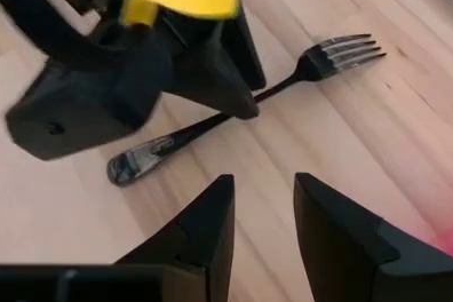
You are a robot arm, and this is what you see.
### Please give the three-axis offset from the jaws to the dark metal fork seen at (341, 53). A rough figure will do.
right: 2 inches, then up: 0 inches, then forward: 6 inches

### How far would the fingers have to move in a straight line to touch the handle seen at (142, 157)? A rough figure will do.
6 inches

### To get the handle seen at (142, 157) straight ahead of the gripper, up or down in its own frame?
down

